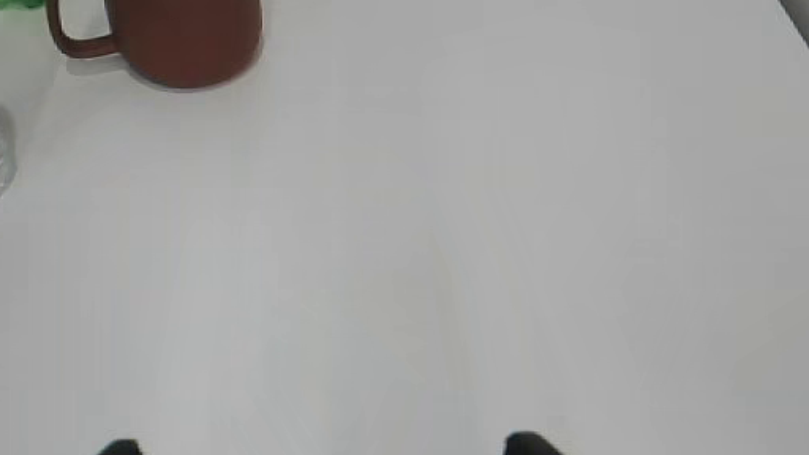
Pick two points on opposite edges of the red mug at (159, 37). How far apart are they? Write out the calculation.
Actual size: about 11.3 cm
Edges: (52, 37), (259, 37)
Apparent size = 259 - 52 = 207 px
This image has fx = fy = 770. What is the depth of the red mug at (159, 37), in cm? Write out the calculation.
Distance = focal length * actual size / apparent size = 770 * 11.3 / 207 = 42.0 cm
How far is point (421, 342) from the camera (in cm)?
33.2
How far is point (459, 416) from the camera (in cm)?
31.2
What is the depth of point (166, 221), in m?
0.38
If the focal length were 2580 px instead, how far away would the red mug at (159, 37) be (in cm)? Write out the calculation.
Distance = focal length * actual size / apparent size = 2580 * 11.3 / 207 = 140.8 cm
